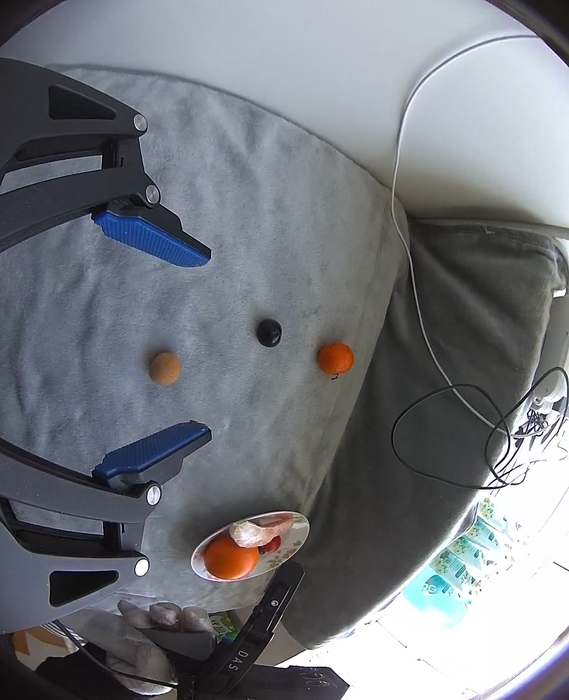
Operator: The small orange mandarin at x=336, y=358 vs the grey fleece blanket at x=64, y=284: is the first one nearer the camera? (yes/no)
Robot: no
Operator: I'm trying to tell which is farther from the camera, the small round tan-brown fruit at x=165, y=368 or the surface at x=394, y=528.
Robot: the surface at x=394, y=528
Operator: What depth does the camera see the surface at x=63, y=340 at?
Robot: roughly 158 mm
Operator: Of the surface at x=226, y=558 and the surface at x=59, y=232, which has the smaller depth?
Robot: the surface at x=59, y=232
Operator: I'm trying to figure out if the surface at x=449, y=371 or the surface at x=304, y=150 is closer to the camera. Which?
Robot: the surface at x=304, y=150
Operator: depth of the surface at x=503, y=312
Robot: roughly 211 mm
